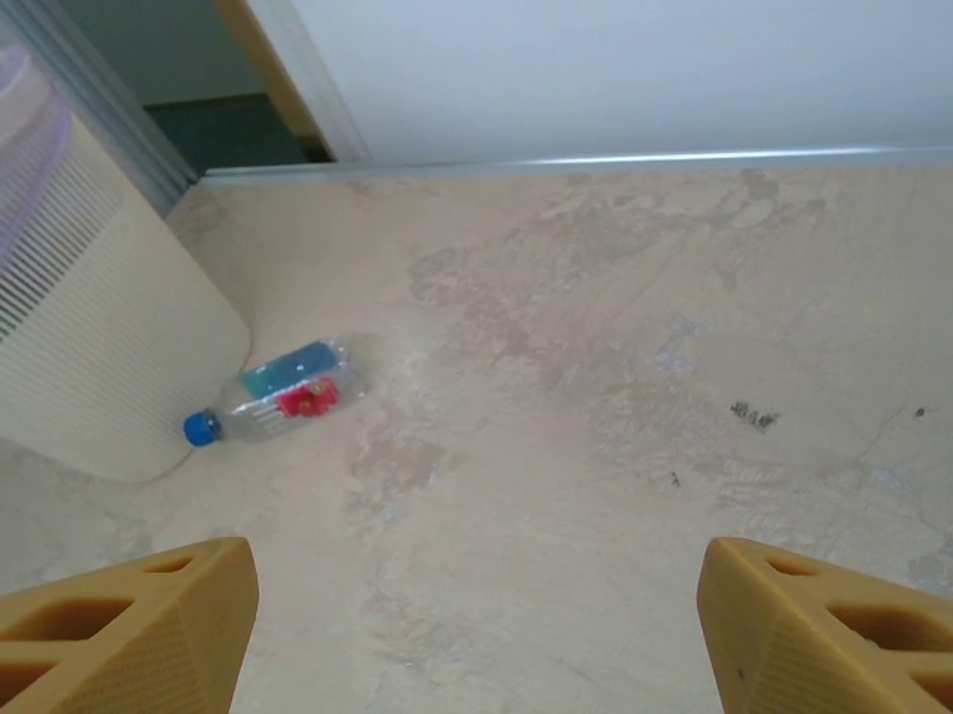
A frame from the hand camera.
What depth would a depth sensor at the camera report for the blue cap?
Looks like 51.7 cm.
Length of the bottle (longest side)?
16.0 cm or so.
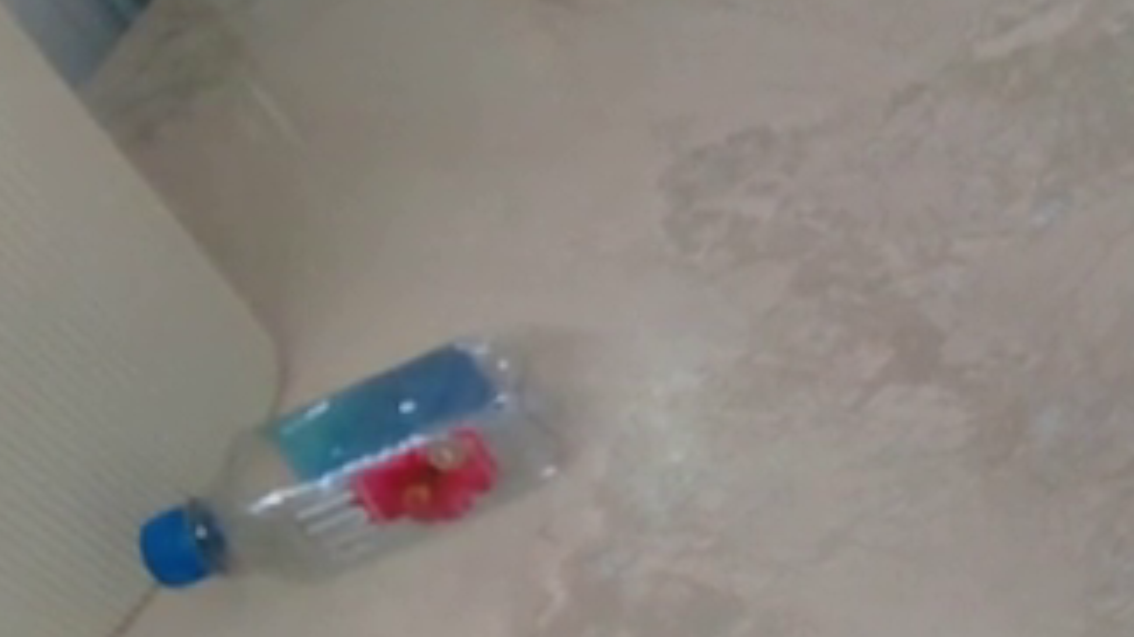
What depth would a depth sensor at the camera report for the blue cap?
Looks like 52.4 cm.
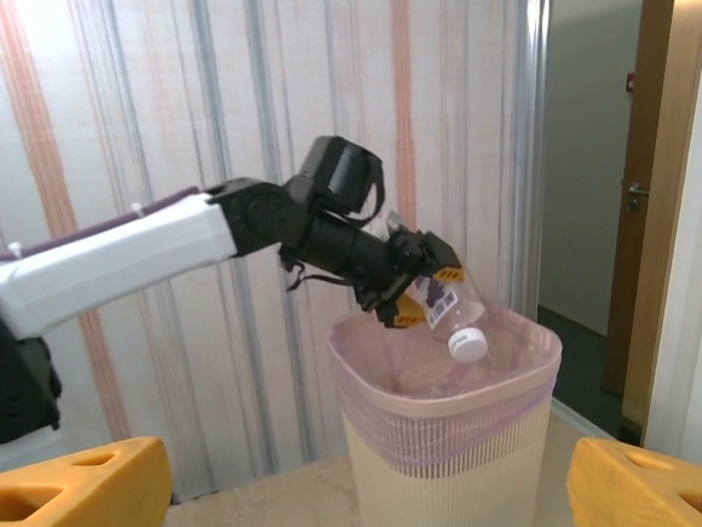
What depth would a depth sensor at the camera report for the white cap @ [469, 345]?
Looks like 51.4 cm.
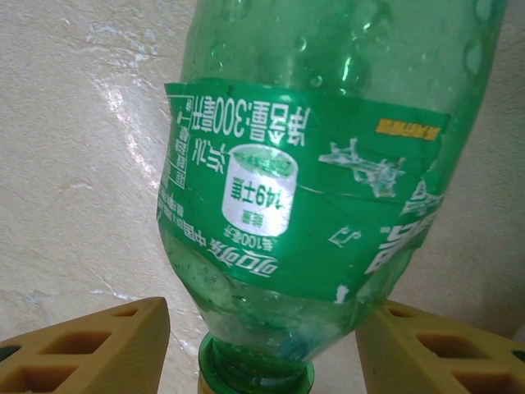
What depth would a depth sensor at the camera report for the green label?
Looks like 5.5 cm.
